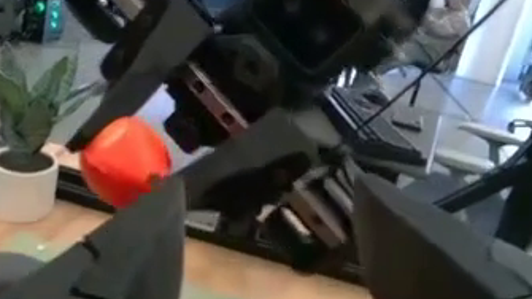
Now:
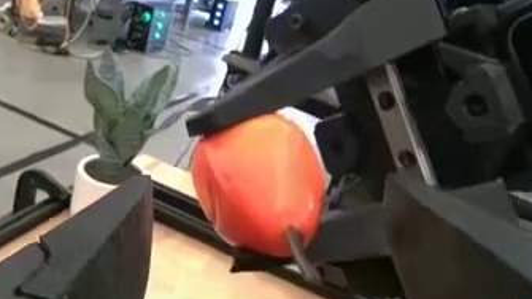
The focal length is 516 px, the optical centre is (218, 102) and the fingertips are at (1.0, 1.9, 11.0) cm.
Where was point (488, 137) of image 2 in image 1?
[266, 84]
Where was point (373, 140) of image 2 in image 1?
[204, 115]
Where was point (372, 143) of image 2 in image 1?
[204, 117]
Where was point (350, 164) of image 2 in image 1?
[197, 137]
